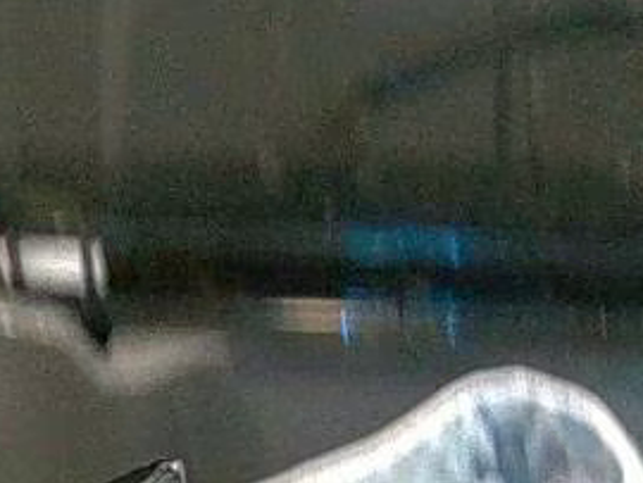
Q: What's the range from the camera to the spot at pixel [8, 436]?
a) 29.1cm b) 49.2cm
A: a)
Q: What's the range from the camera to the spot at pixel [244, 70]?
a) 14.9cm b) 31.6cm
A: b)
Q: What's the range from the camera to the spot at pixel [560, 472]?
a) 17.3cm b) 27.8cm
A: b)
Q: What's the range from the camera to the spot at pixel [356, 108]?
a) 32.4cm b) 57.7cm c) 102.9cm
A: a)
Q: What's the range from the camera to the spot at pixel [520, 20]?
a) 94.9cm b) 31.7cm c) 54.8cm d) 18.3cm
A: b)
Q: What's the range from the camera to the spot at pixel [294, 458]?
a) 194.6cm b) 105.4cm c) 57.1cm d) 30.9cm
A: d)
